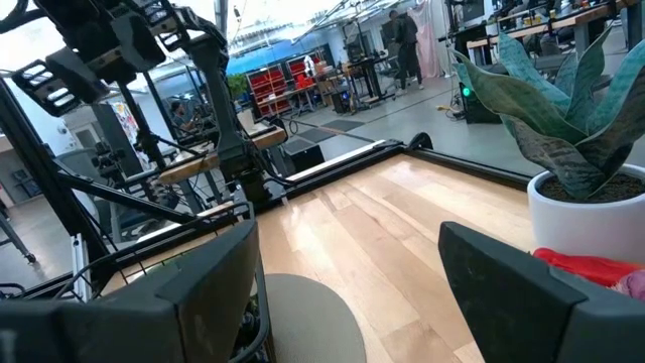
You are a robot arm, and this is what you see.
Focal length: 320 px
Measured left/right from the fingertips, the green leaf located at 509,97 sits 151 mm to the right.
Along the gripper's pointing direction, the green leaf located at 509,97 lies ahead of the fingertips by 190 mm.
In the wrist camera image, the vertical offset of the green leaf located at 509,97 from the gripper's pointing line is 25 mm up.
